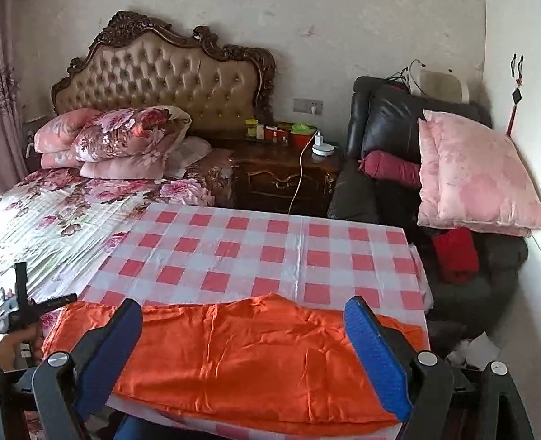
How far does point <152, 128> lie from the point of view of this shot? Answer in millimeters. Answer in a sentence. Measured from the camera, point <152, 128> is 1343 mm away.
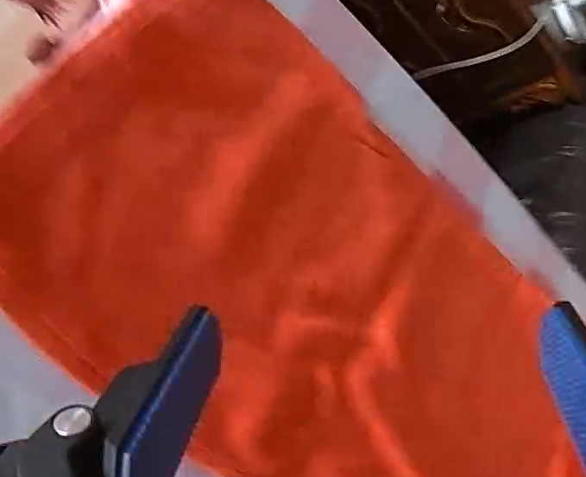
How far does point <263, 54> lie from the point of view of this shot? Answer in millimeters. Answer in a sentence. Measured from the camera, point <263, 54> is 225 mm away.
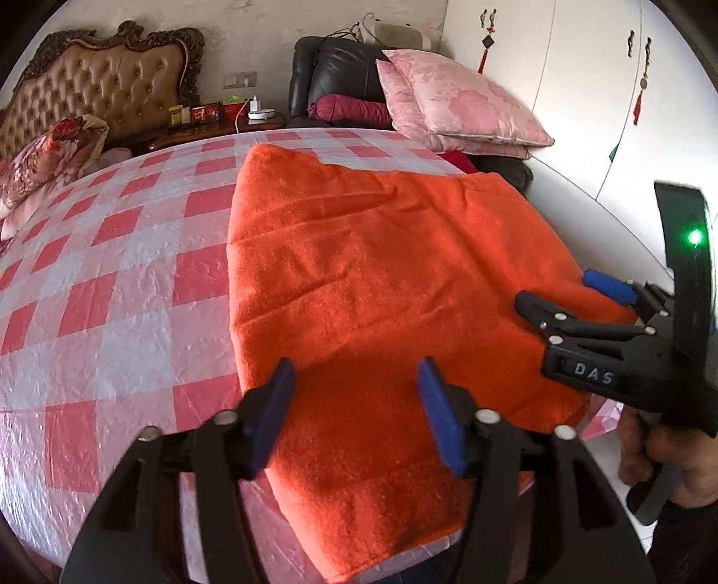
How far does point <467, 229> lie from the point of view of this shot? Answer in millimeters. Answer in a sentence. Measured from the camera, point <467, 229> is 211 mm away.
